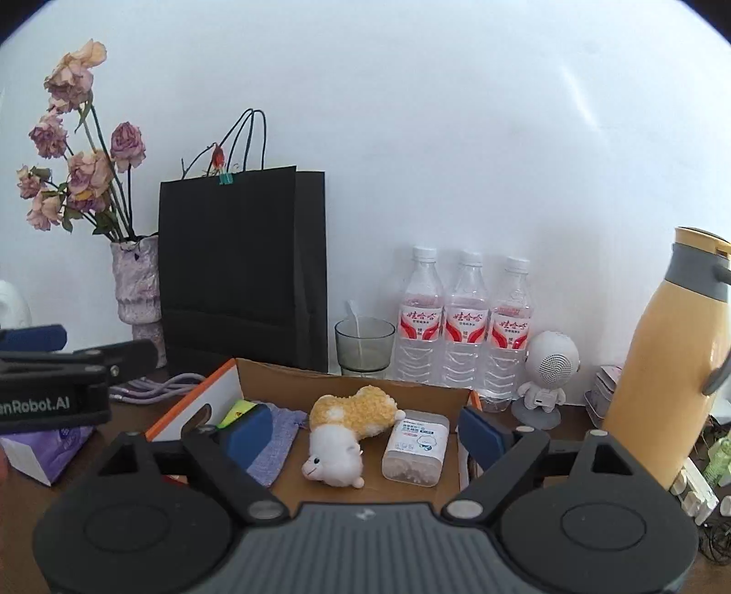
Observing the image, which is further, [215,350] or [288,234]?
[215,350]

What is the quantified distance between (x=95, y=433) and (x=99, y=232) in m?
0.333

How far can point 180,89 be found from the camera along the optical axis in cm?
43.9

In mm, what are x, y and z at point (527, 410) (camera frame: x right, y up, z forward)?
(235, -120, 451)

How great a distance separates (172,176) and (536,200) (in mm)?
604

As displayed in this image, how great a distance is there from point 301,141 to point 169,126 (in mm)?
289

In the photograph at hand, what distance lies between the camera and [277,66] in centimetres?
40.2

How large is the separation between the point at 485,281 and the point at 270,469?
354 mm

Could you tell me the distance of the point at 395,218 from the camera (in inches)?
17.89

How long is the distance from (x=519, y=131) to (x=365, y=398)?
15.94 inches

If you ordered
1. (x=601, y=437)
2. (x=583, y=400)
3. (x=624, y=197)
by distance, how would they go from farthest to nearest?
(x=583, y=400) → (x=624, y=197) → (x=601, y=437)

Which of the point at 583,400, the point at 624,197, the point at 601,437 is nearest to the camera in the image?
the point at 601,437

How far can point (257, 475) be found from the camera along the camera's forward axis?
32.5cm

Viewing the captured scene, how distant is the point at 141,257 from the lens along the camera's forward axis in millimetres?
454

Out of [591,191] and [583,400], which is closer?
[591,191]

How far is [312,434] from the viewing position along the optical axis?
35.4cm

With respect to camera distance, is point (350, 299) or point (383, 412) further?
point (350, 299)

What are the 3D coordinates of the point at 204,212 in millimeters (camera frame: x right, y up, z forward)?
(-221, 159, 406)

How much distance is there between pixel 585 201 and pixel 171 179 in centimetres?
68.2

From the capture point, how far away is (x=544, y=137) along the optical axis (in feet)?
1.200

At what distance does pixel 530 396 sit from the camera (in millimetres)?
446

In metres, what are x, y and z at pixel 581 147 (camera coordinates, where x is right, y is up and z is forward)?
(0.300, 0.253, 0.355)

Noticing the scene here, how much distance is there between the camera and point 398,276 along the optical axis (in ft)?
1.583
